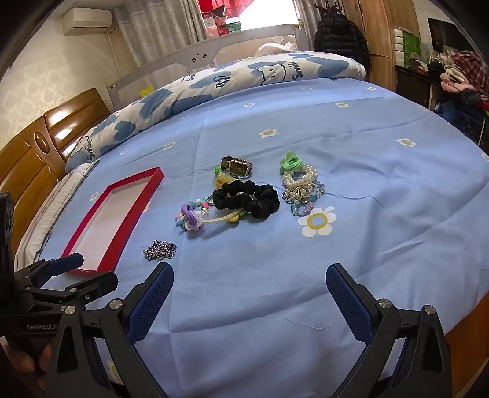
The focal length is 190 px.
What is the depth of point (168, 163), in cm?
46.0
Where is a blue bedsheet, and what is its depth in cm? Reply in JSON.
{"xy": [250, 321], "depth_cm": 14.9}
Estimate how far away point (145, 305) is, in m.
0.071
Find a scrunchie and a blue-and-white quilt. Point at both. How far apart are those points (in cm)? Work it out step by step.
Scrunchie: at (265, 203), depth ≈ 24.2 cm
Blue-and-white quilt: at (189, 91), depth ≈ 79.5 cm
Offset in the image plane ≈ 68.1 cm
Depth offset = 79.5 − 24.2 = 55.3 cm
Total distance = √(offset in the image plane² + depth offset²) = √(68.1² + 55.3²) = 87.7 cm
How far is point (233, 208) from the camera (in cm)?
25.4
